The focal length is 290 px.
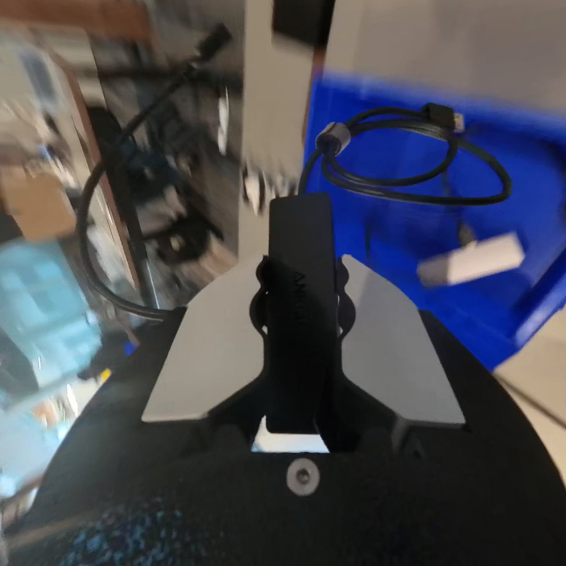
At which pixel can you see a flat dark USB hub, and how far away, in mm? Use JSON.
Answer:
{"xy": [299, 243], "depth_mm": 132}

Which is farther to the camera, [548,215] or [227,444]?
[548,215]

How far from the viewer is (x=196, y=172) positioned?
2.25 metres

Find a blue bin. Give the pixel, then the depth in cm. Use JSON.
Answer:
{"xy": [512, 217], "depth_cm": 28.5}

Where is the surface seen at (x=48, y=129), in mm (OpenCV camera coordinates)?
(-1313, -872, 1687)

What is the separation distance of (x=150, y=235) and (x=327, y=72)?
6.954 ft

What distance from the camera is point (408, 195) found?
6.47 inches

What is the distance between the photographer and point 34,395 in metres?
4.75

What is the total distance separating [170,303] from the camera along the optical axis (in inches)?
176.13

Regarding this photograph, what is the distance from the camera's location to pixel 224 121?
1662mm

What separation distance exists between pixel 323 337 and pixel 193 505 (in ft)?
0.26

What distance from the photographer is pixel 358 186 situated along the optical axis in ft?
0.51

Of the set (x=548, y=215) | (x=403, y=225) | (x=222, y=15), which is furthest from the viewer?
(x=222, y=15)

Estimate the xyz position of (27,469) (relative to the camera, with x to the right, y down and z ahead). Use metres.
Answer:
(-4.022, 2.954, 4.873)

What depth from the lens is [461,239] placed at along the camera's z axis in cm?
32.3

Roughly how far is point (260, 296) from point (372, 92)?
0.872 feet

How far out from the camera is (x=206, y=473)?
51 millimetres

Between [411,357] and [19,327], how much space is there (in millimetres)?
5336

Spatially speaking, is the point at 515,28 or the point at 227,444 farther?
the point at 515,28
